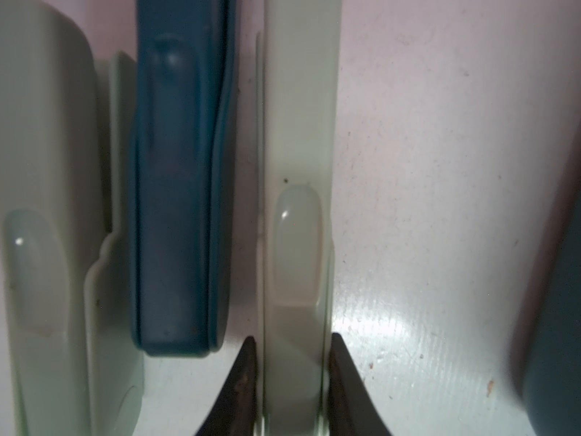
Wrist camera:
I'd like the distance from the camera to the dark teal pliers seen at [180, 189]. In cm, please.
Depth: 6.9 cm.
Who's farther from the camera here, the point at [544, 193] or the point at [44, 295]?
The point at [544, 193], it's more distant.
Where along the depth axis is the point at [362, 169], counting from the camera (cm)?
Maybe 10.5 cm.
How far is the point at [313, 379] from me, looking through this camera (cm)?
7.2 cm or so.
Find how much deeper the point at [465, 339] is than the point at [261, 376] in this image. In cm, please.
I'd say 5.2 cm.
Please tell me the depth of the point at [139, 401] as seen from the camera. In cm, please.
Roughly 10.6 cm from the viewpoint.
